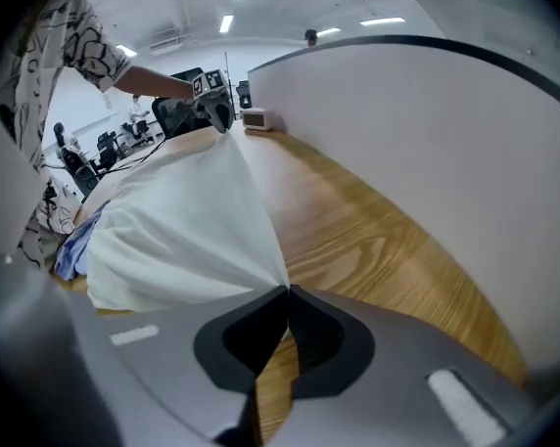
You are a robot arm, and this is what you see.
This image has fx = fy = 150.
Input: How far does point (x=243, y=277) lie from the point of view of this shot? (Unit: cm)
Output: 15.0cm
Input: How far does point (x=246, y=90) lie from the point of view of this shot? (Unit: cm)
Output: 312.5cm
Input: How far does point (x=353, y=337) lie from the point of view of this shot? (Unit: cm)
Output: 4.8cm
